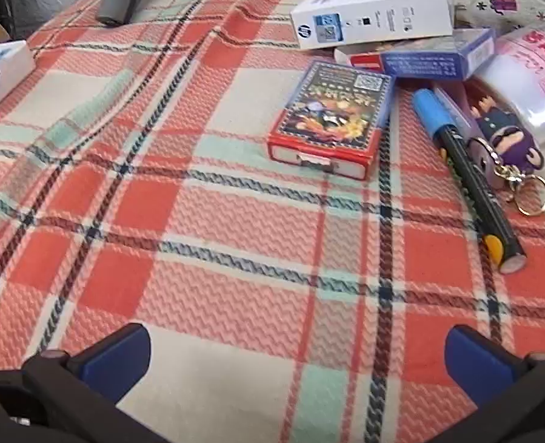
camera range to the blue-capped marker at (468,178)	8.4 inches.
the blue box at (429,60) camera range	9.8 inches.
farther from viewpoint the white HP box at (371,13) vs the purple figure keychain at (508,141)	The white HP box.
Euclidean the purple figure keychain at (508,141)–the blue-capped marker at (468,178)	1.5 inches.
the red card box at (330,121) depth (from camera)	9.6 inches.
